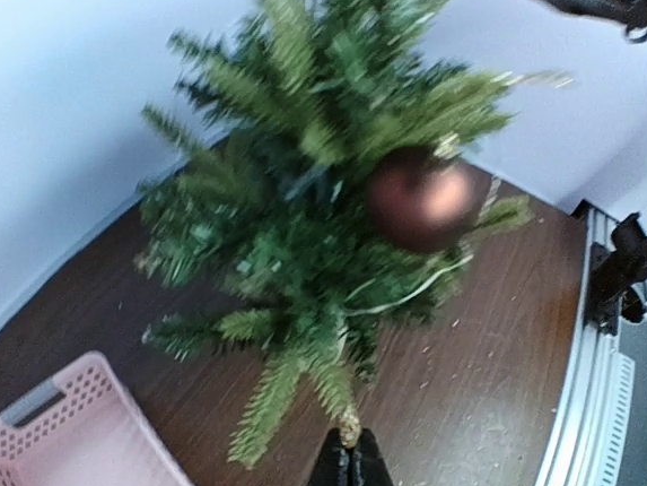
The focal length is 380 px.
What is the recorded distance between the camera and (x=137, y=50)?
1.542 ft

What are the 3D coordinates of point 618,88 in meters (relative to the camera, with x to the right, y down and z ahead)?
(0.521, -0.281, 0.498)

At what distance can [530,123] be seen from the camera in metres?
0.649

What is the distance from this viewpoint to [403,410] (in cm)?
40.4

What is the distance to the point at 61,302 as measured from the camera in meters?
0.453

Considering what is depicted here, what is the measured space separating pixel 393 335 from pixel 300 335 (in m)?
0.285

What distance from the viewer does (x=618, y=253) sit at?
0.464 m

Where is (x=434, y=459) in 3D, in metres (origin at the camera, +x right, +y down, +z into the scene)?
(0.121, 0.242, 0.366)

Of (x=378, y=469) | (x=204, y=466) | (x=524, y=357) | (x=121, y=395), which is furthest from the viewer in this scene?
(x=524, y=357)

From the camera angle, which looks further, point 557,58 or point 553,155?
point 553,155

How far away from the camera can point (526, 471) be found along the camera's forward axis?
1.149 ft

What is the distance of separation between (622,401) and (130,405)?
63.0 cm

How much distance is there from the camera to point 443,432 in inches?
15.21

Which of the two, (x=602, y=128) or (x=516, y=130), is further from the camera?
(x=516, y=130)

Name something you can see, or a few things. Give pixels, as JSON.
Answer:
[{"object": "thin pale string", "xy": [411, 295]}]

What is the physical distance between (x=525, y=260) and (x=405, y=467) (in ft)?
1.261

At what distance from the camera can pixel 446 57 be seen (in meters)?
0.663

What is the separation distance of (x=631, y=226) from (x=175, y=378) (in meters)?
0.664
